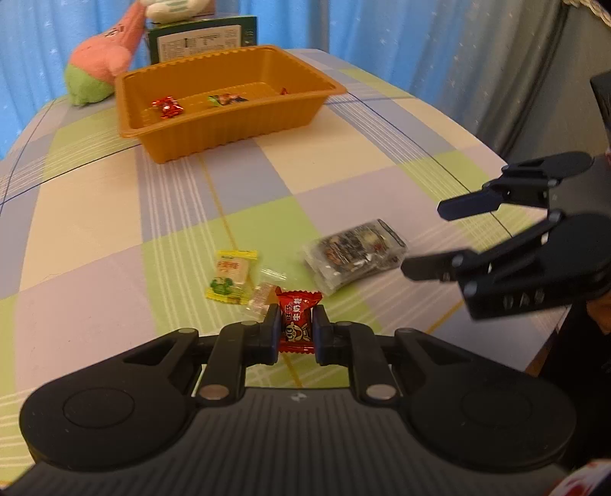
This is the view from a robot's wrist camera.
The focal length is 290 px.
Question: Guess how far point (x=375, y=149) is from the lens.
[A] 823 millimeters
[B] 531 millimeters
[C] 343 millimeters
[D] 221 millimeters
Answer: [C] 343 millimeters

Question: Is point (x=109, y=320) nearer than 75 millimeters to the camera or not?
[A] Yes
[B] No
Answer: [B] No

Question: How far is point (x=262, y=186) from me, looking through this camera?
[A] 128 millimeters
[B] 592 millimeters
[C] 275 millimeters
Answer: [C] 275 millimeters

Question: depth from camera for point (x=271, y=158)
[A] 1449 millimeters
[B] 666 millimeters
[C] 306 millimeters
Answer: [C] 306 millimeters

